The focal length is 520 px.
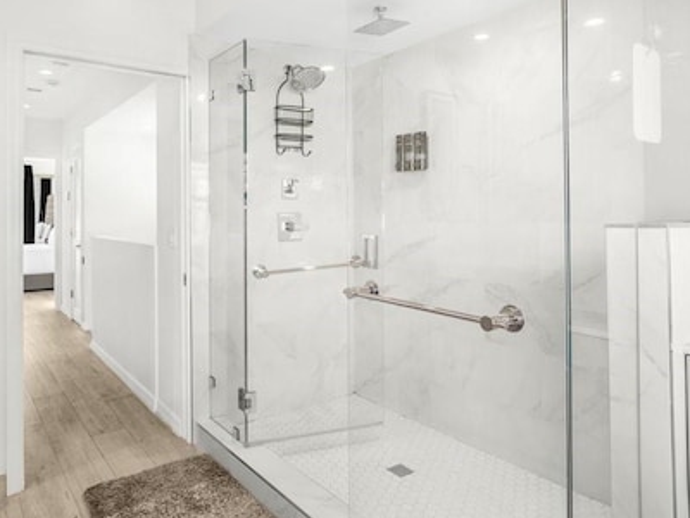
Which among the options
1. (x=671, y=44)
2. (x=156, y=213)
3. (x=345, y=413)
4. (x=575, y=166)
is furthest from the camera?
(x=156, y=213)

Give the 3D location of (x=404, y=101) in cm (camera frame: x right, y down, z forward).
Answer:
(21, -58, 190)

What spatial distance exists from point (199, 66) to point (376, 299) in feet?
5.60

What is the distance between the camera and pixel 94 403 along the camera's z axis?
3519 millimetres

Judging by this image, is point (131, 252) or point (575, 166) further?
point (131, 252)

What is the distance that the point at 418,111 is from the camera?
186cm

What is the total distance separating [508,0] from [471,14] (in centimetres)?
12

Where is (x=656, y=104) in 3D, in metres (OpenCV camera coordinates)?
(0.94, -0.47, 1.66)

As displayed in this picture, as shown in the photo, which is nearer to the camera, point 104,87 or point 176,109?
point 176,109

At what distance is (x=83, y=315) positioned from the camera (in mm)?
5610

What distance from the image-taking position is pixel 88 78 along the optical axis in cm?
429

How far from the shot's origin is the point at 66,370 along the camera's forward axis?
4.22 meters

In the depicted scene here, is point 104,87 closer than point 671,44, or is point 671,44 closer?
point 671,44

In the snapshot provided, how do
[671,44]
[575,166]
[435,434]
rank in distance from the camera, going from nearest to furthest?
1. [575,166]
2. [671,44]
3. [435,434]

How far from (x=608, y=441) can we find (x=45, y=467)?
2.55 meters

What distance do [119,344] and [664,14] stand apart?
3982 millimetres

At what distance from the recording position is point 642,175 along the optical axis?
1.68 meters

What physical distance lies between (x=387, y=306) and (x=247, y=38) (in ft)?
5.51

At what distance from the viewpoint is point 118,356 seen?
4.17 meters

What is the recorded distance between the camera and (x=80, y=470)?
260 centimetres

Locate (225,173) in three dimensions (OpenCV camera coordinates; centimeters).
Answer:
(-67, -47, 283)

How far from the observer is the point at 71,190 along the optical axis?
5.94 metres

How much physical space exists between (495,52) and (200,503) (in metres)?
2.17
